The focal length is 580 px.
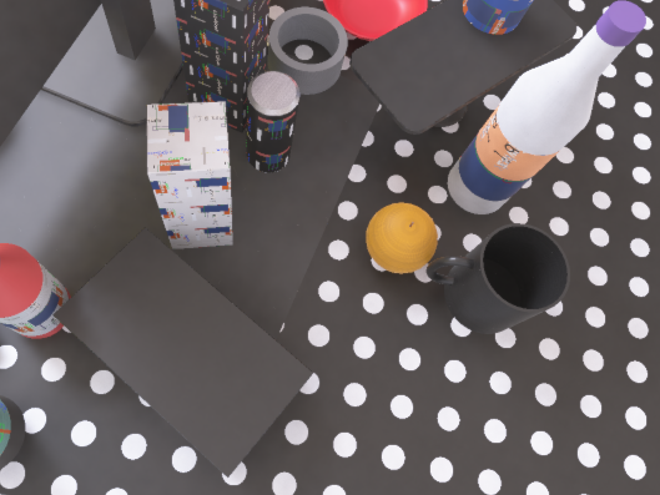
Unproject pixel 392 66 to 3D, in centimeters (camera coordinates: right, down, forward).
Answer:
(6.7, -19.6, 63.0)

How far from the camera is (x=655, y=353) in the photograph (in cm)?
68.9

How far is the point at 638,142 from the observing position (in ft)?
2.58

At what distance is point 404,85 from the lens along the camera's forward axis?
0.62 m

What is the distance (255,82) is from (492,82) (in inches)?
10.25

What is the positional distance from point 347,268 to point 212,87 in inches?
9.99

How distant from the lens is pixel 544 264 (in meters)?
0.63

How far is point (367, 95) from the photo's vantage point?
0.75 metres

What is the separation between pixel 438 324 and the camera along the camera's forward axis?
66.3 cm

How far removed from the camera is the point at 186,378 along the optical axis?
536 mm

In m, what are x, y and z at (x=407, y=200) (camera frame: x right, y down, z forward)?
(0.093, -0.057, 0.709)

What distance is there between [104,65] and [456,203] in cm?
46.4

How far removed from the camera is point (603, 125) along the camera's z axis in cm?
78.8

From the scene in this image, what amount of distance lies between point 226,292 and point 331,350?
0.13 meters

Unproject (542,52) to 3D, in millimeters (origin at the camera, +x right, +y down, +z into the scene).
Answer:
(239, -220, 665)

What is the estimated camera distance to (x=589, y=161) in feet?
2.51
